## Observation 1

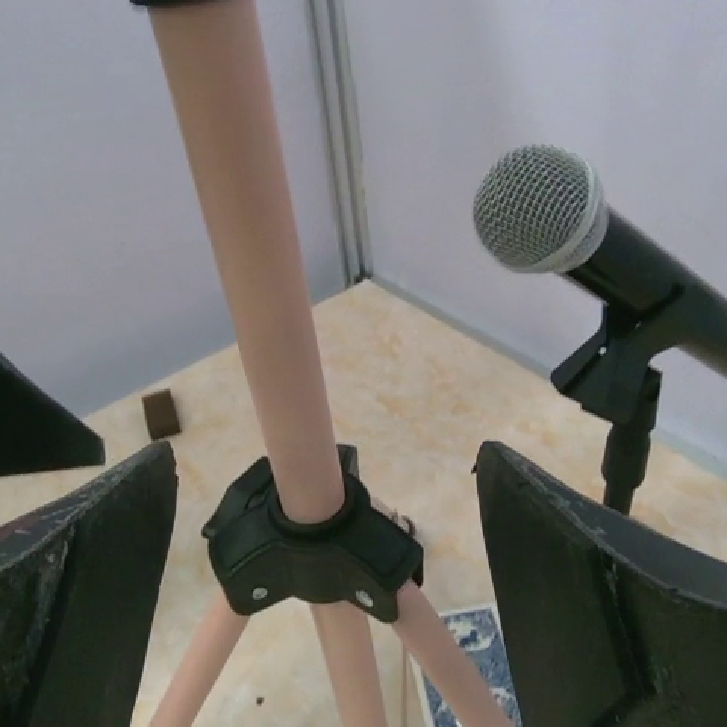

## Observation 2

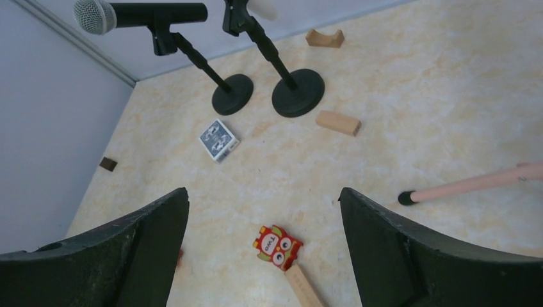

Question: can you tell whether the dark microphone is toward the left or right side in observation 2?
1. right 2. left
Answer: 2. left

